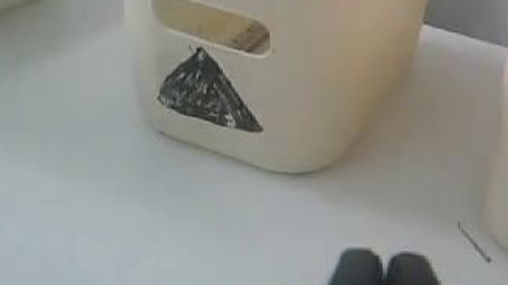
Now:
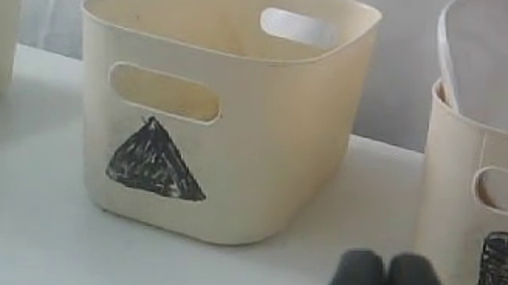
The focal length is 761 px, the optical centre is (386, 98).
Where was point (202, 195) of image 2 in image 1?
[258, 127]
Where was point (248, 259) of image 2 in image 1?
[311, 192]
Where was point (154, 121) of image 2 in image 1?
[202, 52]
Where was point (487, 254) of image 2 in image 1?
out of view
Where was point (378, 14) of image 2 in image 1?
out of view
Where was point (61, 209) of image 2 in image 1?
[116, 134]
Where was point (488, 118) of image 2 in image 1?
out of view
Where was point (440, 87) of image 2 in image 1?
out of view
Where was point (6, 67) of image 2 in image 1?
out of view
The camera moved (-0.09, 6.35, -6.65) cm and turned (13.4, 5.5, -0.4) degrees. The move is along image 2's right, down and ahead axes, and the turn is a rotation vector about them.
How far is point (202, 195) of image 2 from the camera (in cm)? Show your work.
In image 1: (258, 127)
Lens distortion: small
Corrected for the turn = (258, 127) rotated by (-13.4, -5.5, 0.4) degrees = (174, 312)
Parallax in y = 312 − 195 = 117 px
Pixels from centre = 312 − 98 = 214 px
Depth = (focal length × move down − pixels from centre × move ahead) ÷ parallax = (761 × 6.35 − 214 × (-6.65)) ÷ 117 = (4832.35 − (-1423.1)) ÷ 117 = 6255.45 ÷ 117 = 53.5 cm
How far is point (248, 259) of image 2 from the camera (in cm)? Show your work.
In image 1: (311, 192)
Lens distortion: small
Corrected for the turn = (311, 192) rotated by (-13.4, -5.5, 0.4) degrees = (228, 384)
Parallax in y = 384 − 259 = 125 px
Pixels from centre = 384 − 98 = 286 px
Depth = (focal length × move down − pixels from centre × move ahead) ÷ parallax = (761 × 6.35 − 286 × (-6.65)) ÷ 125 = (4832.35 − (-1901.9)) ÷ 125 = 6734.25 ÷ 125 = 53.9 cm
